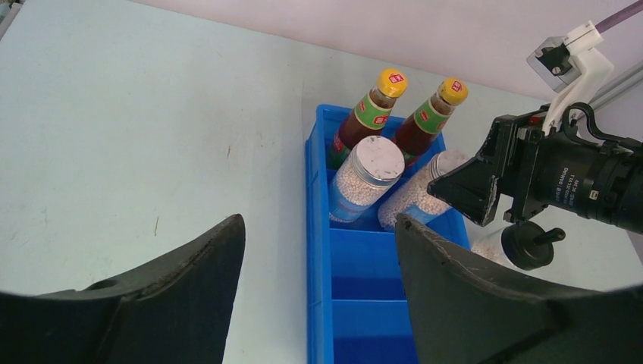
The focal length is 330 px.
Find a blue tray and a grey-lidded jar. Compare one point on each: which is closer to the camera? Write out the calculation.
Blue tray: at (360, 334), depth ~ 40.4 cm
Grey-lidded jar: at (371, 168), depth ~ 33.6 cm
Comparison: 33.6 < 40.4
Answer: grey-lidded jar
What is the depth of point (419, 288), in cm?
11.1
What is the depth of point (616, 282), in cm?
58.1
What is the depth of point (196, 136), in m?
0.466
